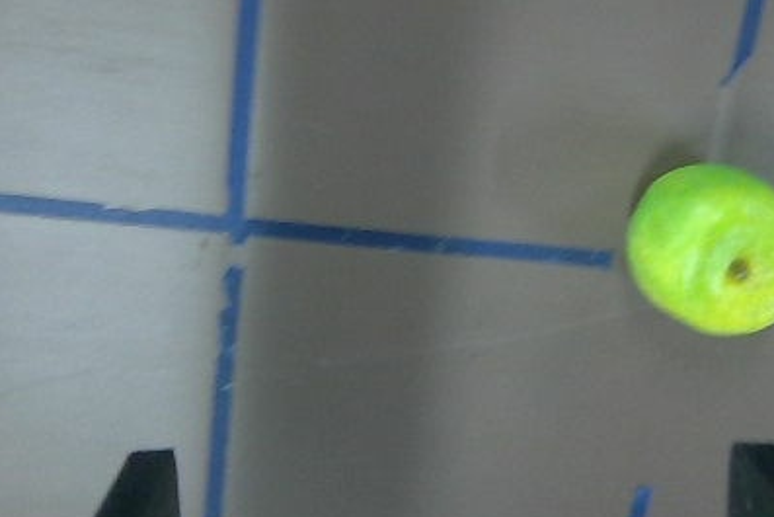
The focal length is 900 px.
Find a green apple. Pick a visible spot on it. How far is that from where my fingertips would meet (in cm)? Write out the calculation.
Where the fingertips would meet: at (447, 466), depth ≈ 16.0 cm
Green apple: at (720, 246), depth ≈ 44.0 cm
Ahead = object depth − fingertip depth = 44.0 − 16.0 = 28.0 cm
Right of the fingertips ≈ 15.4 cm
Down from the fingertips ≈ -0.7 cm
Straight-line distance = √(ahead² + right² + down²) = √(28.0² + 15.4² + (-0.7)²) = 32.0 cm
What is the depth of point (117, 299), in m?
0.53
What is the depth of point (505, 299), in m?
0.54
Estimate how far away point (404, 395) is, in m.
0.55
